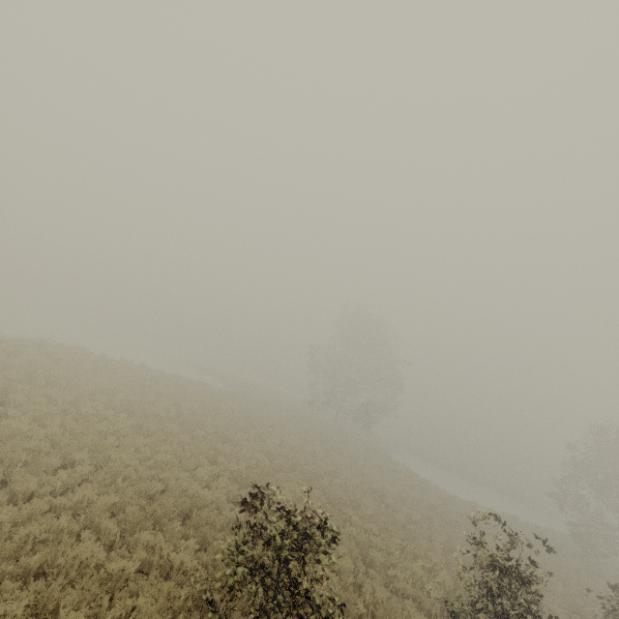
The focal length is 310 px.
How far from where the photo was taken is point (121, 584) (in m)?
6.52

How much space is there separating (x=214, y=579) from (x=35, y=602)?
3276 mm

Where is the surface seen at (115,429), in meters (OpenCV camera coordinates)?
(-8.65, 5.37, 13.80)

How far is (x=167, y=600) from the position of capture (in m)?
6.79

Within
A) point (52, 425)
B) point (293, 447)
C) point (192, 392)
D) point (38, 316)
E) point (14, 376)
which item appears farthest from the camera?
point (38, 316)

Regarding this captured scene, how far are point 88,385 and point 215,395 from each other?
1431 cm

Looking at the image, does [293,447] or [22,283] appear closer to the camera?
[293,447]

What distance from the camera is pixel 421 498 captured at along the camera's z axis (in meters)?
23.6

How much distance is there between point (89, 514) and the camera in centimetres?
790

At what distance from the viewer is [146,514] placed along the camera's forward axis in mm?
8312

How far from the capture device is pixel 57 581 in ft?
18.5

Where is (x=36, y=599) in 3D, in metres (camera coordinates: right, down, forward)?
(-4.99, 5.29, 5.66)

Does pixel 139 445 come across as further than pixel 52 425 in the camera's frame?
Yes

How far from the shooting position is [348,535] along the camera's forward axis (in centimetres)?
1280

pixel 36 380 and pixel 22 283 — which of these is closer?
pixel 36 380

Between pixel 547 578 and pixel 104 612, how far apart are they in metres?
23.4

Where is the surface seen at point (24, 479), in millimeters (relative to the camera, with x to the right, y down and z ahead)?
(-7298, 4349, 7930)

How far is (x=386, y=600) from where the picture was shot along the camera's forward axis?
8.86 metres

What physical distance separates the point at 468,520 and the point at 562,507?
496 inches

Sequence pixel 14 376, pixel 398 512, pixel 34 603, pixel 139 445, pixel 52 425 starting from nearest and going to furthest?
pixel 34 603
pixel 52 425
pixel 139 445
pixel 14 376
pixel 398 512
